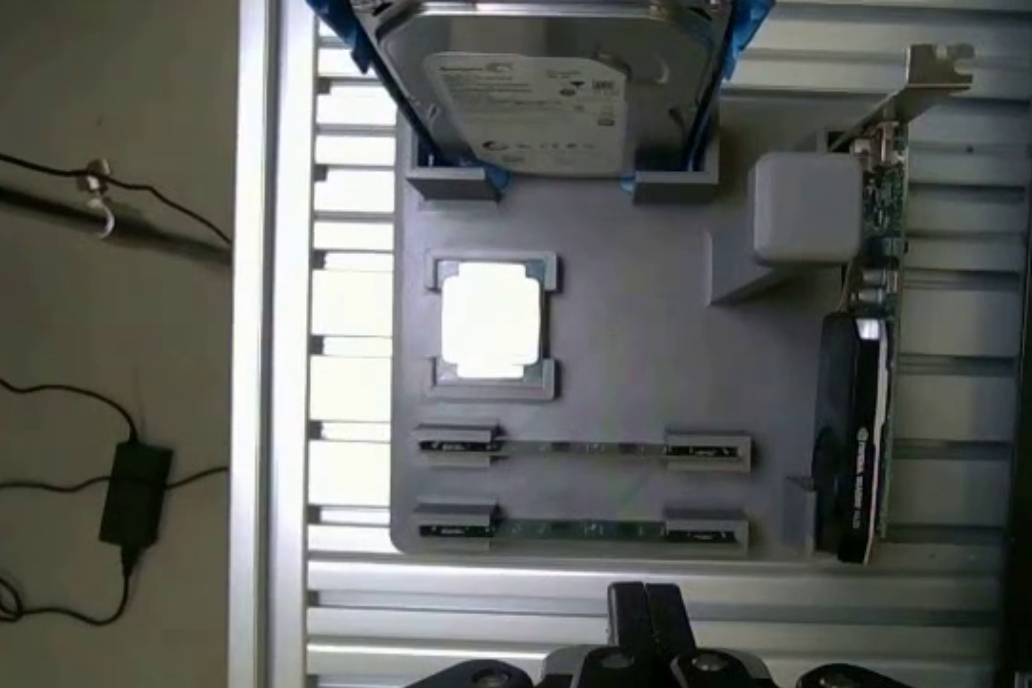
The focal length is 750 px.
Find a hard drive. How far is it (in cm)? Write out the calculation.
Location: (535, 56)
Opposite edges: (352, 51), (735, 53)
Apparent size = sqrt((735 - 352)^2 + (53 - 51)^2) = 383 px
Real size ≈ 10.9 cm
Depth = focal length * real size / apparent size = 750 * 10.9 / 383 = 21.3 cm
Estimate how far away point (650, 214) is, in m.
0.335
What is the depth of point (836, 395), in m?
0.282
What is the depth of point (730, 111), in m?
0.337
